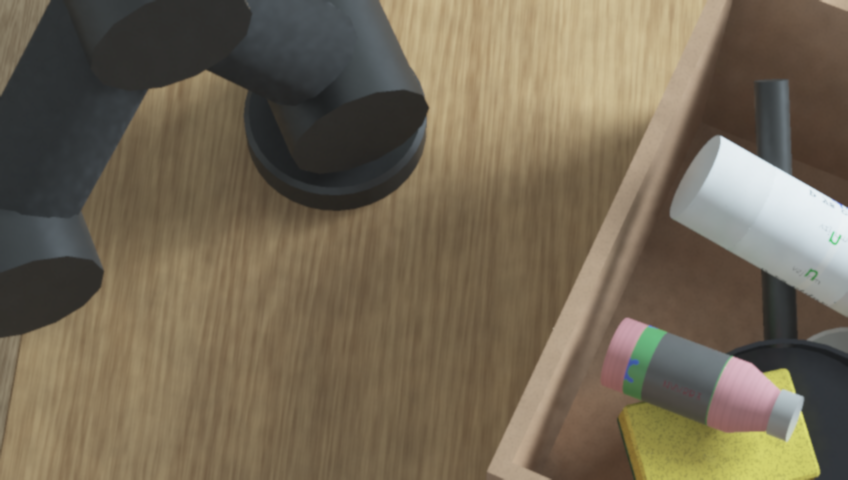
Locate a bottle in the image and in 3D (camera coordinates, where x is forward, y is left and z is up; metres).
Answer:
(697, 382), at (1.338, -0.169, -0.088)

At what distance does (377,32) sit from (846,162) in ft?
1.192

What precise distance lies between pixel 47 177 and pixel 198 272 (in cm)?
23.7

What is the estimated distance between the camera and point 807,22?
1.453 m

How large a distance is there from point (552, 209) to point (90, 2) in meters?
0.449

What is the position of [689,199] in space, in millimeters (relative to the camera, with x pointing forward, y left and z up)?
(1350, -166, 25)

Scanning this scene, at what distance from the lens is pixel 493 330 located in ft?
5.130

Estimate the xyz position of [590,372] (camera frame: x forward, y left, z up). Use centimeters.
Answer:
(154.7, -11.9, -9.5)

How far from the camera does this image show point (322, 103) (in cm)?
147.8

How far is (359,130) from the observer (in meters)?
1.515

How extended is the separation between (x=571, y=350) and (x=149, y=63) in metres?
0.319

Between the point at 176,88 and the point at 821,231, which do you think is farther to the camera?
the point at 176,88

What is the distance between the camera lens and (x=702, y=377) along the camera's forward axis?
4.388ft

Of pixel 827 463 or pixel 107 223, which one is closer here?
pixel 827 463

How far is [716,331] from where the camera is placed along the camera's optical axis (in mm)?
1561

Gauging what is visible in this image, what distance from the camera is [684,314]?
5.139 ft

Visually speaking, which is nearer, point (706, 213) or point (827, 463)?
point (706, 213)

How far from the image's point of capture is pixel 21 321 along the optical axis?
4.699 feet
